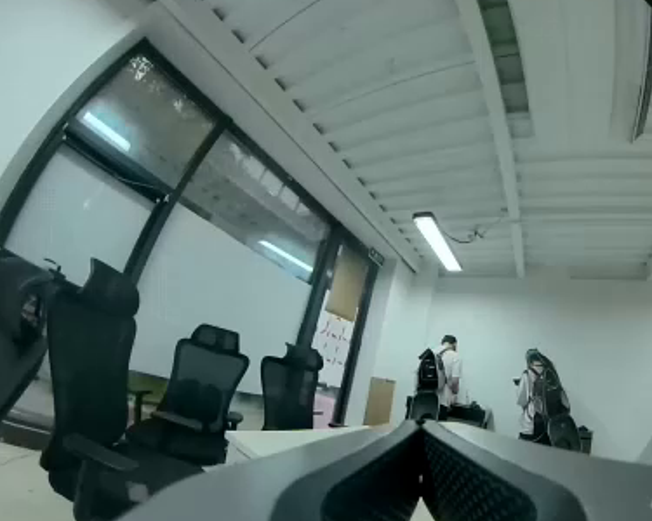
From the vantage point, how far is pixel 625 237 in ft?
5.255

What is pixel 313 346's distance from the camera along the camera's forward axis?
274.6 centimetres

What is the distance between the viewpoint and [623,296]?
182.0cm

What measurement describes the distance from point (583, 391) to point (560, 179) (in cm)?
241.9

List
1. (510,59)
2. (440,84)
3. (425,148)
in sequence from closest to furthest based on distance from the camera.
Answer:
(510,59), (440,84), (425,148)

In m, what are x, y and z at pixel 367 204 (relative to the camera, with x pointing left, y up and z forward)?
(-0.441, 0.633, 2.897)

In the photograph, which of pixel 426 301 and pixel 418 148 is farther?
pixel 426 301

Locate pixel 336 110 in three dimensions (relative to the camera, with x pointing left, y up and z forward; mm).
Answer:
(-28, 1229, 2073)

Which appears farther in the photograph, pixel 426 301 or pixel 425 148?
pixel 426 301

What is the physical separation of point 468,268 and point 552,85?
2.790 m

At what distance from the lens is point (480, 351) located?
9.136ft

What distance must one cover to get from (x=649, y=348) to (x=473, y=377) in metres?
2.289

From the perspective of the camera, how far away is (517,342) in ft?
8.279

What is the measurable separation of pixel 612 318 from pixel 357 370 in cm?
330.6

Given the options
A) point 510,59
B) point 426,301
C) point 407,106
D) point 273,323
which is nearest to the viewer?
point 510,59

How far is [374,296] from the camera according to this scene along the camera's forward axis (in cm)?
339.9

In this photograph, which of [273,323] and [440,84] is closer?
[440,84]

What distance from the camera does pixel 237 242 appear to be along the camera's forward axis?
2.278 metres

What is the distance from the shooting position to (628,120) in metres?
0.737

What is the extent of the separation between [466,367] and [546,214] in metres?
2.118

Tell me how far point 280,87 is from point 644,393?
4805 millimetres

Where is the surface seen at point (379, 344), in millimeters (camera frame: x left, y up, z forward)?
(-619, -1025, 3035)

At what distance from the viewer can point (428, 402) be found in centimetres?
211.5
